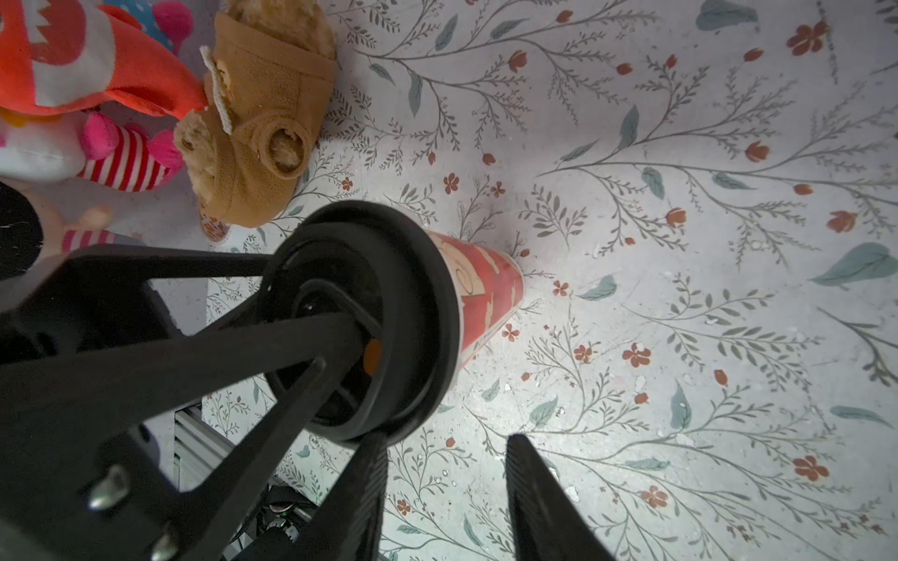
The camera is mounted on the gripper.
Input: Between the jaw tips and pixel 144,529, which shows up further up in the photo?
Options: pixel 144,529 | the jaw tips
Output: the jaw tips
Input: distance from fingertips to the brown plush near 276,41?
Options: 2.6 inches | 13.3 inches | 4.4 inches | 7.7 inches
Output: 13.3 inches
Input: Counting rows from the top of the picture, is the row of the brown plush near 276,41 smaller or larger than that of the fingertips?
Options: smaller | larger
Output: smaller
